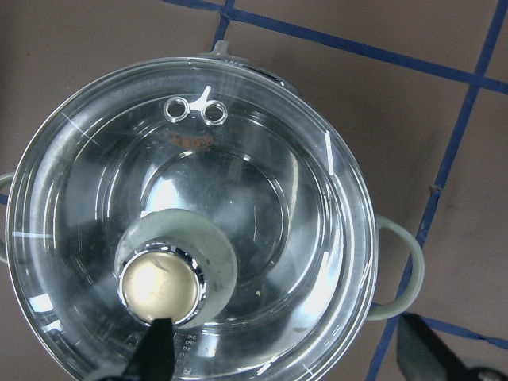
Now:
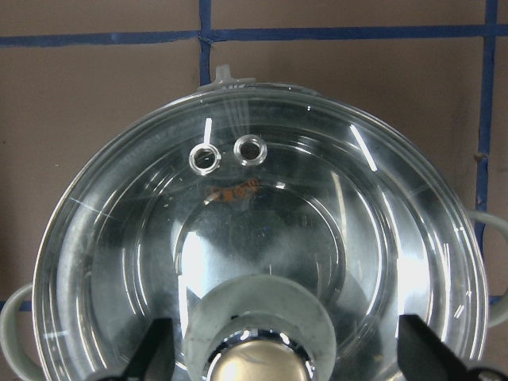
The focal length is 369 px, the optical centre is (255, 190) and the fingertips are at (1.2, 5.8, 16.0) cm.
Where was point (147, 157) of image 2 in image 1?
[135, 97]
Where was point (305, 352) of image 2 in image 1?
[202, 278]
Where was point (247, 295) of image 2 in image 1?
[176, 224]
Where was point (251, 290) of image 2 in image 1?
[181, 221]
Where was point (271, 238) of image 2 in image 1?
[228, 201]
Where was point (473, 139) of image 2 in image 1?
[433, 171]
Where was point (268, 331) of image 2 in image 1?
[184, 253]
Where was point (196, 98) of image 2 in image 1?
[185, 60]
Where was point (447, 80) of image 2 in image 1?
[425, 113]
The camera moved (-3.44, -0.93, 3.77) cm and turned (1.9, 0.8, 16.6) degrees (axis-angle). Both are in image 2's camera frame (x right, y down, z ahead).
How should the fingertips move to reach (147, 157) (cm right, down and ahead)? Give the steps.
In image 1: (135, 97)
Lens distortion: small
With the camera's turn undone = (135, 97) rotated by (-1.9, -0.8, -16.6) degrees = (110, 148)
Parallax in x = 110 - 147 = -37 px
Pixels from centre = 110 - 255 = -145 px
Depth = (focal length × move right - pixels from centre × move ahead) / parallax = (369 × (-3.44) - (-145) × 3.77) / (-37) = (-1269.36 - (-546.65)) / (-37) = -722.71 / (-37) = 19.5 cm
Right of the camera = (x - centre x) × depth / focal length = (147 - 255) × 19.5 / 369 = -5.7 cm
Down from the camera = (y - centre y) × depth / focal length = (157 - 190) × 19.5 / 369 = -1.7 cm
From the fingertips = (right, down, depth) - fingertips = (-5.7, -1.7, 19.5) - (1.2, 5.8, 16.0) = (-6.9, -7.5, 3.5) cm
Would closing now pinch that exact spot? no
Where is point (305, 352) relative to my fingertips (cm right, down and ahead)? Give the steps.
In image 1: (202, 278)
Lens distortion: small
With the camera's turn undone = (202, 278) rotated by (-1.9, -0.8, -16.6) degrees = (226, 303)
Parallax in x = 226 - 305 = -79 px
Pixels from centre = 226 - 255 = -29 px
Depth = (focal length × move right - pixels from centre × move ahead) / parallax = (369 × (-3.44) - (-29) × 3.77) / (-79) = (-1269.36 - (-109.33)) / (-79) = -1160.03 / (-79) = 14.7 cm
Right of the camera = (x - centre x) × depth / focal length = (305 - 255) × 14.7 / 369 = 2.0 cm
Down from the camera = (y - centre y) × depth / focal length = (352 - 190) × 14.7 / 369 = 6.5 cm
From the fingertips = (right, down, depth) - fingertips = (2.0, 6.5, 14.7) - (1.2, 5.8, 16.0) = (0.8, 0.7, -1.3) cm
Would closing now pinch that exact spot? yes
